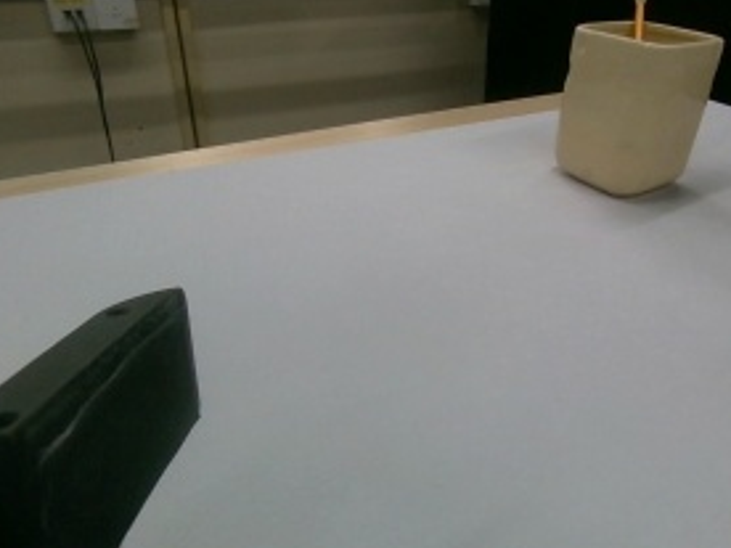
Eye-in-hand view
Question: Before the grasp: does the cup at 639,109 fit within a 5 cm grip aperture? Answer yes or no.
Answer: No

